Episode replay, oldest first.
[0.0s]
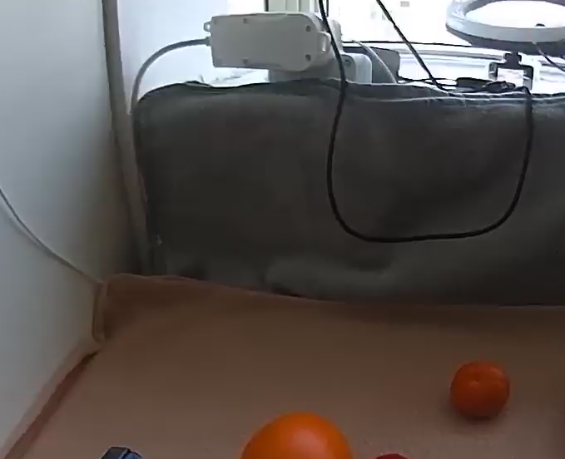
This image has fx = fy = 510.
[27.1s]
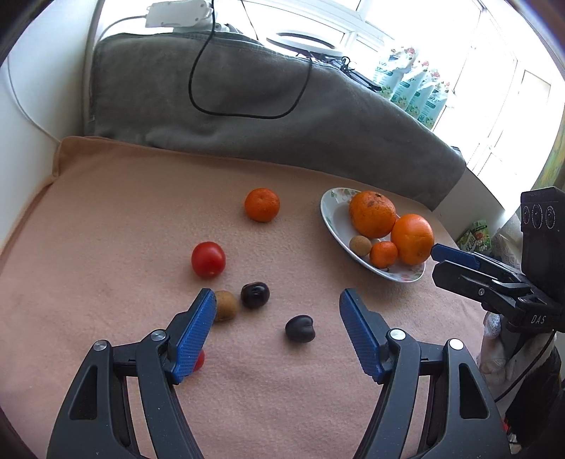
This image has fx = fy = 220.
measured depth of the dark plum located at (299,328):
157 millimetres
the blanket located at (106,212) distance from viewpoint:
187 millimetres
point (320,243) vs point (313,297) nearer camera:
Point (313,297)
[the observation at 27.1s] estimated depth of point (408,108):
470 millimetres
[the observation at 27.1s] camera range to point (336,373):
149 millimetres
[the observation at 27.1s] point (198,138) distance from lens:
284 millimetres
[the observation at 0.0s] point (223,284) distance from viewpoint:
478 millimetres
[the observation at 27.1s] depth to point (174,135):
277 millimetres
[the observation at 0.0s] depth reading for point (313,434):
253 millimetres
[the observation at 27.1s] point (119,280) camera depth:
147 millimetres
